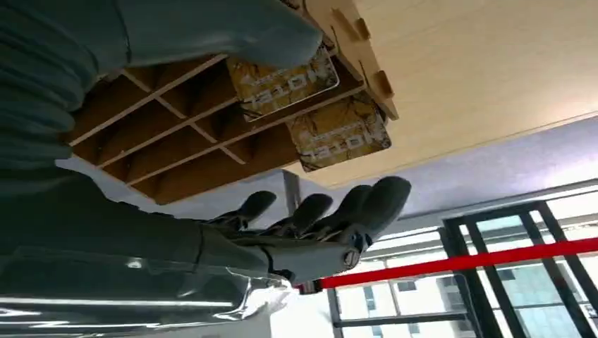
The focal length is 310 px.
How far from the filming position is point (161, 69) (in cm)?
20.6
